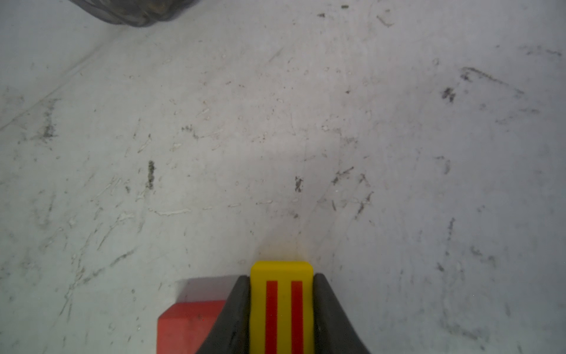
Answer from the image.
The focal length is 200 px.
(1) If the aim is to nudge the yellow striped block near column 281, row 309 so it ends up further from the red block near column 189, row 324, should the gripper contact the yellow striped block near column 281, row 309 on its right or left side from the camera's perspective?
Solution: left
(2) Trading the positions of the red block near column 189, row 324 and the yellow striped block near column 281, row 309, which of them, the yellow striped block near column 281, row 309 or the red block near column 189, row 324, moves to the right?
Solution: the red block
